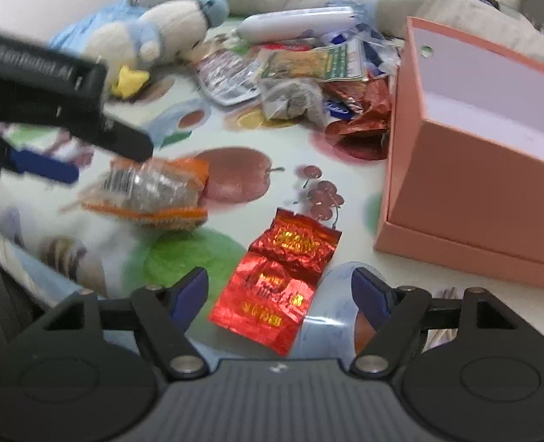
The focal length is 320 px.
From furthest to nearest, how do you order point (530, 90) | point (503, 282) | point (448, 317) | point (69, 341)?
point (530, 90) → point (503, 282) → point (448, 317) → point (69, 341)

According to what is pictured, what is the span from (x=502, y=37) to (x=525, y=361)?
814 millimetres

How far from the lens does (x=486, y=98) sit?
0.393 meters

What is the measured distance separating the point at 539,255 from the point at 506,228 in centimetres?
5.0

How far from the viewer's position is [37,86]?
8.4cm

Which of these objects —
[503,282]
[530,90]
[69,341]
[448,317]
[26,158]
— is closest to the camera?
[69,341]

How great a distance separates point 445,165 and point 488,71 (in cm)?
35.6

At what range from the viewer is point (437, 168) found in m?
0.170

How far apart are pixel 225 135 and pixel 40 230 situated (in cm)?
22.5

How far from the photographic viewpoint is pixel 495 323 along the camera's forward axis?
0.069 metres

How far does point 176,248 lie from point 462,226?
210 mm

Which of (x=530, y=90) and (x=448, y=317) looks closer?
(x=448, y=317)

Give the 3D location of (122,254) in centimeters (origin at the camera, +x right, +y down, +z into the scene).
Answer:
(-11.8, 2.8, 22.9)

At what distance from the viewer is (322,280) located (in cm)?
22.6

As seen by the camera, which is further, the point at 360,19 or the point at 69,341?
the point at 360,19

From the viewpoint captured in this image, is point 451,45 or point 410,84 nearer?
point 410,84

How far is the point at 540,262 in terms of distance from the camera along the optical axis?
0.186m

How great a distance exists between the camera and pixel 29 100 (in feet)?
0.295

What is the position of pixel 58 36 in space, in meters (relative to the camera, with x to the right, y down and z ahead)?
(-0.651, -0.535, 0.663)

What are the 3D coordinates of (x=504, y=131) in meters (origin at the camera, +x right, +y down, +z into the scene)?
(0.356, -0.131, 0.373)

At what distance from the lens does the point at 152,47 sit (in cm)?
38.0

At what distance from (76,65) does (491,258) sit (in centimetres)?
28.5

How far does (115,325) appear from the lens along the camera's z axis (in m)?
0.081
